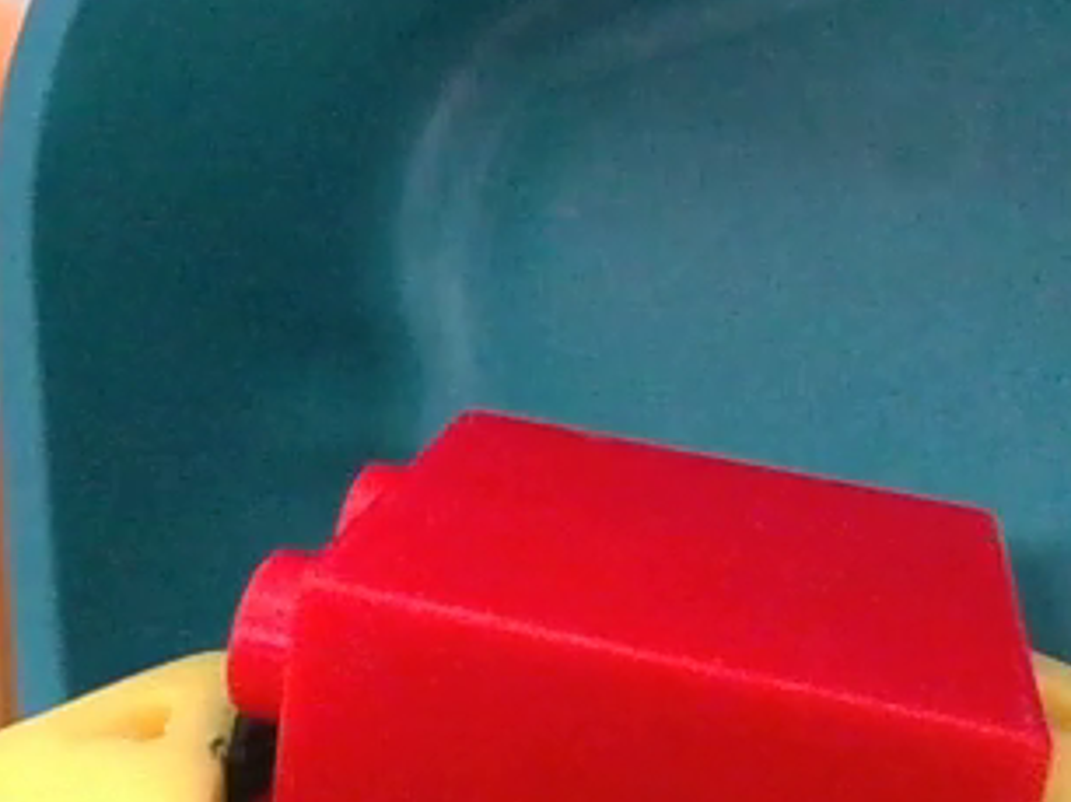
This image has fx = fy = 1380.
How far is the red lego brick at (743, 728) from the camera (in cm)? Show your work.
Real size ≈ 3.4 cm
Edges: (278, 728), (1044, 728)
Size in the image = 1044 − 278 = 766 px
Depth = focal length × real size / size in the image = 1380 × 3.4 / 766 = 6.1 cm
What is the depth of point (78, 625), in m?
0.126
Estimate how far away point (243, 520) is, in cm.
14.9
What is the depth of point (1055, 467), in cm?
15.6
